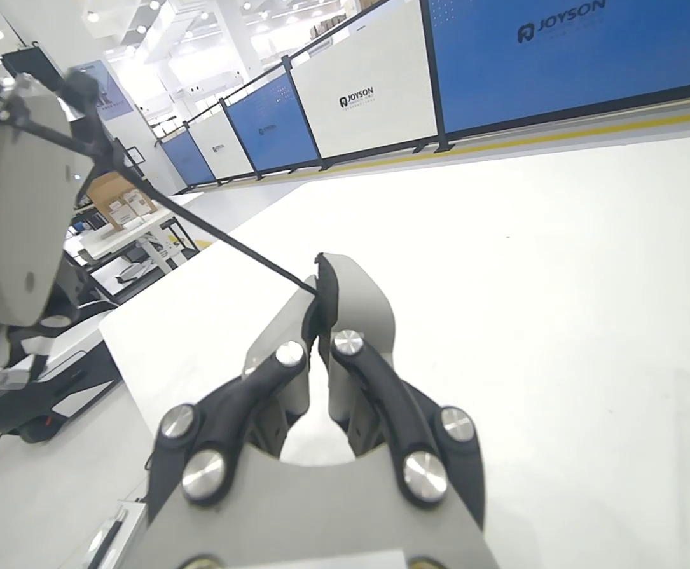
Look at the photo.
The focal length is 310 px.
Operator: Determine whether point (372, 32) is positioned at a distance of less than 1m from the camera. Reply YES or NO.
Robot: NO
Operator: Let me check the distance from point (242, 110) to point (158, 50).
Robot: 3.48m
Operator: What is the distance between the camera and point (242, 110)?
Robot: 3.31m
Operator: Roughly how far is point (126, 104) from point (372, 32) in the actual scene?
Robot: 4.34m
